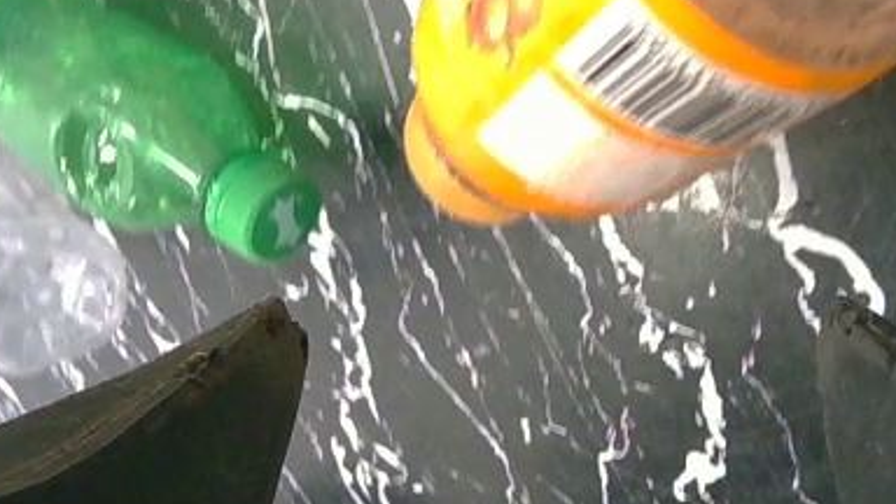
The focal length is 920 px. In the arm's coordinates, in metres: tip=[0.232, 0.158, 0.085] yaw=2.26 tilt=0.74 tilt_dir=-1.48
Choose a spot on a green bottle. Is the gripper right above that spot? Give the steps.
Green bottle: pixel (101, 99)
Going straight down, the gripper lands at: (756, 173)
Error right in the picture ~ -0.181 m
Error up in the picture ~ -0.009 m (as if seen from straight overhead; perspective puts the point's pixel above the landing spot)
Picture right, in the arm's axes = (cos(yaw), sin(yaw)) = (cos(2.26), sin(2.26)) = (-0.636, 0.772)
Picture up, in the arm's axes = (-sin(yaw), cos(yaw)) = (-0.772, -0.636)
Move = error right * picture right + error up * picture up = -0.181 * (-0.636, 0.772) + (-0.009) * (-0.772, -0.636) = (0.122, -0.134) m
Goal = tip + move = (0.232, 0.158) + (0.122, -0.134) = (0.354, 0.024) m
Length of the move = sqrt(0.122**2 + (-0.134)**2) = 0.181 m
Lined up (within 0.02 m)? 0.181 >= 0.02, so no
